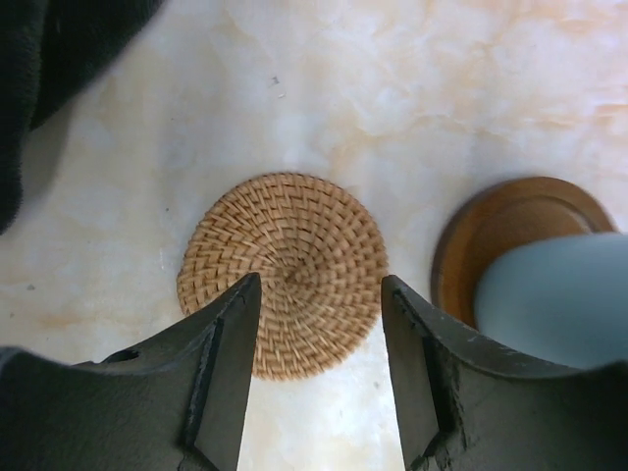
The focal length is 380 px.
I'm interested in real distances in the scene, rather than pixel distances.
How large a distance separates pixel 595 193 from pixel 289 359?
7.49 inches

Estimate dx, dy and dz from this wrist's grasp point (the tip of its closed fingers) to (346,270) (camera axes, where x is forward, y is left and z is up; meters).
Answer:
(0.036, -0.012, 0.003)

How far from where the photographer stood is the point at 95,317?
17.3 centimetres

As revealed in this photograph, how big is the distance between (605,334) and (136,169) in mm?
186

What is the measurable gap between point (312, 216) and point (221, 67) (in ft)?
0.262

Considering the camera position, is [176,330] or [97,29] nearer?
[176,330]

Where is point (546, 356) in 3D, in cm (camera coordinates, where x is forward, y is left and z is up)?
(13.5, -8.1, -4.3)

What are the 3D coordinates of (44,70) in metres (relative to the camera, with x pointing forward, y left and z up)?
(0.127, 0.092, 0.056)

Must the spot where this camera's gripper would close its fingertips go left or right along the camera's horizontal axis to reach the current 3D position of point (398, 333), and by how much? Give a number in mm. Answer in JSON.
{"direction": "right", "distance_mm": 23}

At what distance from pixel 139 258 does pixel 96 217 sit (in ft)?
0.085

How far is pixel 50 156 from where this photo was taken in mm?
165

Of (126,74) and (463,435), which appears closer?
(463,435)

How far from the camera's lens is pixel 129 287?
0.571 ft

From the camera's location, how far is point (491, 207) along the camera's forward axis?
0.623 ft

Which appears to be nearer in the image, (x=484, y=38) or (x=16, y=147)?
(x=16, y=147)

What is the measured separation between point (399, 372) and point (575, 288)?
0.069 m

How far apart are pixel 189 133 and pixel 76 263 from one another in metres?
0.077

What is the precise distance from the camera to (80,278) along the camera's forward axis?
17.0cm

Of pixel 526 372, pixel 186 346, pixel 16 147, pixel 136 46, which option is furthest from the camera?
pixel 136 46

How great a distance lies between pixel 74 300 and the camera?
170 millimetres

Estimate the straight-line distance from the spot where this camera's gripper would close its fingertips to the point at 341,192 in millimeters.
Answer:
53

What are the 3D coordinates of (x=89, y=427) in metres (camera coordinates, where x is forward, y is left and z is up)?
(0.047, 0.029, -0.024)

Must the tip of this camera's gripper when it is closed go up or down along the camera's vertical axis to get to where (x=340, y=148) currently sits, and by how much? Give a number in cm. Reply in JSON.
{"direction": "up", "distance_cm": 6.2}

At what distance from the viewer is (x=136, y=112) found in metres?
0.169

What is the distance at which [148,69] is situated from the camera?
0.554 feet

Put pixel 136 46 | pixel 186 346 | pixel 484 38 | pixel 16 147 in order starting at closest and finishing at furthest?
pixel 186 346
pixel 16 147
pixel 136 46
pixel 484 38

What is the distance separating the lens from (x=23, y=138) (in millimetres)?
130
